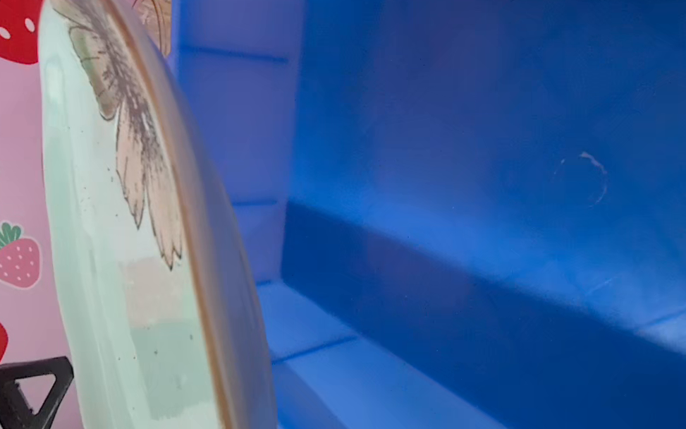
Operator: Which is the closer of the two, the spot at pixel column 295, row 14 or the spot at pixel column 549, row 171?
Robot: spot at pixel column 549, row 171
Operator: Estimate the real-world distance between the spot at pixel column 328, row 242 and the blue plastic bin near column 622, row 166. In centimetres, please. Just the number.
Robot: 17.2
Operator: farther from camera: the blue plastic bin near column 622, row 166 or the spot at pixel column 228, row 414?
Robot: blue plastic bin near column 622, row 166
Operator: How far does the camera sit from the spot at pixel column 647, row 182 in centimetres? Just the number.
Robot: 19.3
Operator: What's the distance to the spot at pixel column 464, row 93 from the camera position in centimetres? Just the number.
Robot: 24.3
